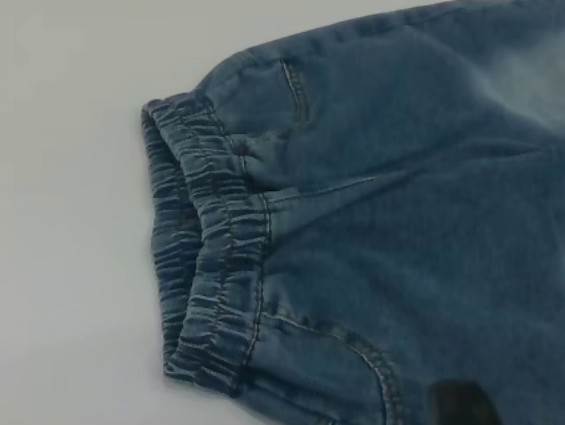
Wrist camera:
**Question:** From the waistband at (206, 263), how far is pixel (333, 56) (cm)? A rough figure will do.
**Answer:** 21 cm.

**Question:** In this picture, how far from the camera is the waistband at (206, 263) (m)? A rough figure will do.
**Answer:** 0.50 m.

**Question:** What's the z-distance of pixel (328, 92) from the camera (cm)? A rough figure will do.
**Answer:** 60 cm.

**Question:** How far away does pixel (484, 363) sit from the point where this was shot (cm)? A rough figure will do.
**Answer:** 46 cm.

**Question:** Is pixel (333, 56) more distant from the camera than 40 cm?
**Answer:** Yes.

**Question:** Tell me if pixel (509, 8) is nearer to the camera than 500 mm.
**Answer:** No.

